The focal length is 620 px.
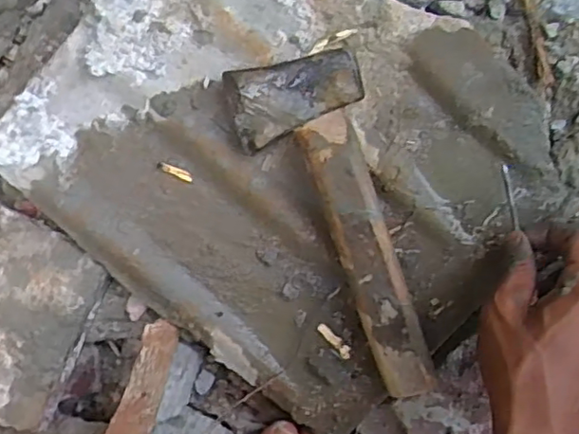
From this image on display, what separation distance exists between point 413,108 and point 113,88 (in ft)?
0.68

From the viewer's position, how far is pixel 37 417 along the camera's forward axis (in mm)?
469

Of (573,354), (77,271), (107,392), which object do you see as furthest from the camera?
(107,392)

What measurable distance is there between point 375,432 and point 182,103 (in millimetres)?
292

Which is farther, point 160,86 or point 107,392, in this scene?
point 107,392

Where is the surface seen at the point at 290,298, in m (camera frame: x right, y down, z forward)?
(0.001, 0.060, 0.459)

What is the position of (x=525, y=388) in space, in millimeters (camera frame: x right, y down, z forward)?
(134, 98, 351)

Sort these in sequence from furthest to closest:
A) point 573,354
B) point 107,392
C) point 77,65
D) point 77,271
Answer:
point 107,392, point 77,271, point 77,65, point 573,354

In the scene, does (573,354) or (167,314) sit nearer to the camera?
(573,354)

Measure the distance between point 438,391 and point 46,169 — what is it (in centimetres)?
33.0

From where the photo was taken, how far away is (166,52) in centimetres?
41.6

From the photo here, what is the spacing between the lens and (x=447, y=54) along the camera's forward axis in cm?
42.5

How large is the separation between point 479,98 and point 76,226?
294 millimetres

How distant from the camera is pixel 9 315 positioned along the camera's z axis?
0.47 m

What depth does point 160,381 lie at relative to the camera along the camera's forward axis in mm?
477

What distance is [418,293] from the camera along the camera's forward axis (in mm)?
458

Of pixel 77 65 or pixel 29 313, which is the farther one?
pixel 29 313

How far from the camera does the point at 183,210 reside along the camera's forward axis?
443 mm

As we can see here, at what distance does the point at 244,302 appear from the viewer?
0.46m

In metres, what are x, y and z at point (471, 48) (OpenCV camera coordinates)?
(0.124, -0.115, 0.424)

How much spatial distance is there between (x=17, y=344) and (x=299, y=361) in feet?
0.70

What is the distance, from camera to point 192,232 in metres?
0.45

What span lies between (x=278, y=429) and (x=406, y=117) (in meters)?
0.26
